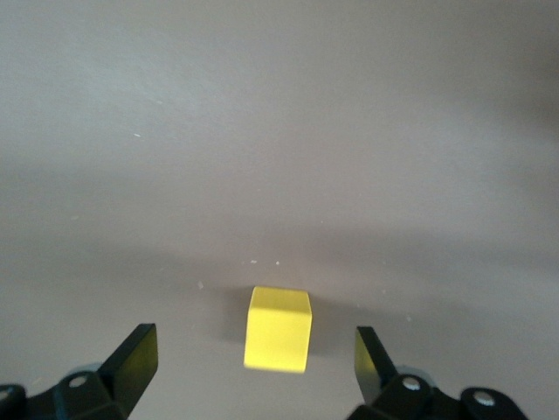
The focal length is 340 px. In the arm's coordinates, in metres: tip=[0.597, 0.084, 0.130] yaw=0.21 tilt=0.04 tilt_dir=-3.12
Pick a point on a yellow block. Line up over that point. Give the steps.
Yellow block: at (280, 315)
Where the gripper would land: (274, 261)
Error right in the image ≈ 0.006 m
Error up in the image ≈ -0.032 m
Image right, in the arm's axes = (cos(yaw), sin(yaw)) = (cos(0.21), sin(0.21)) = (0.978, 0.208)
Image up, in the arm's axes = (-sin(yaw), cos(yaw)) = (-0.208, 0.978)
Move = error right · image right + error up · image up = 0.006 · (0.978, 0.208) + (-0.032) · (-0.208, 0.978) = (0.013, -0.030) m
Target = tip + move = (0.597, 0.084) + (0.013, -0.030) = (0.610, 0.054) m
Distance to move = √(0.013² + (-0.030)²) = 0.033 m
Lined up before the move (within 0.02 m)? 0.033 ≥ 0.02, so no
